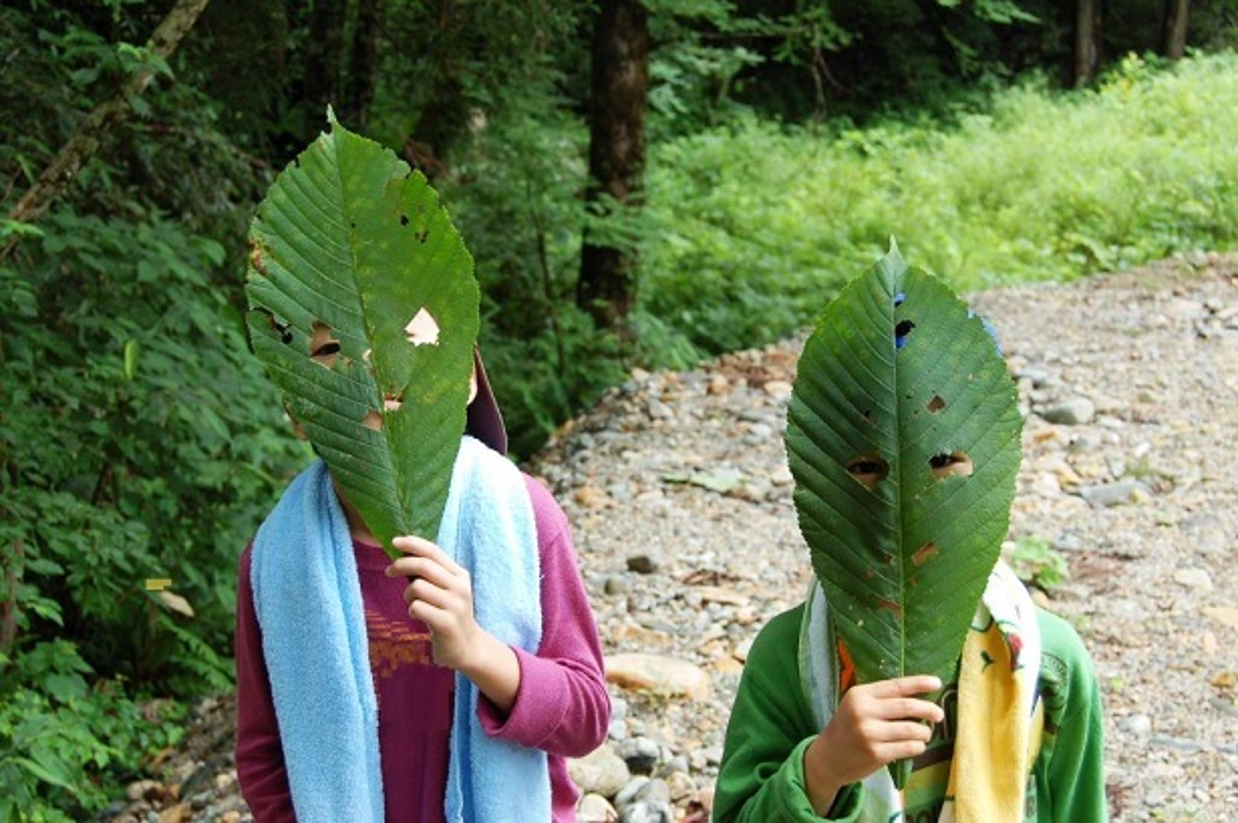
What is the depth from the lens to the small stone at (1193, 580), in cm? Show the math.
Opposite edges: (1173, 577), (1213, 582)
True size across the view ≈ 11.8 cm
Size in the image = √((1213 - 1173)² + (582 - 577)²) = 40 px
Focal length ≈ 1430 px
Depth = focal length × true size / size in the image = 1430 × 11.8 / 40 = 421.9 cm
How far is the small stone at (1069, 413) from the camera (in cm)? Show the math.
Opposite edges: (1036, 413), (1094, 406)
True size across the view ≈ 23.7 cm
Size in the image = √((1094 - 1036)² + (413 - 406)²) = 58 px
Depth = focal length × true size / size in the image = 1430 × 23.7 / 58 = 584.3 cm
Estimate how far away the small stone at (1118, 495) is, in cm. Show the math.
Opposite edges: (1083, 499), (1148, 487)
True size across the view ≈ 23.0 cm
Size in the image = √((1148 - 1083)² + (499 - 487)²) = 66 px
Depth = focal length × true size / size in the image = 1430 × 23.0 / 66 = 498.3 cm
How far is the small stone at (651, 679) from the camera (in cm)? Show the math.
Opposite edges: (605, 665), (710, 684)
True size across the view ≈ 27.5 cm
Size in the image = √((710 - 605)² + (684 - 665)²) = 107 px
Depth = focal length × true size / size in the image = 1430 × 27.5 / 107 = 367.5 cm
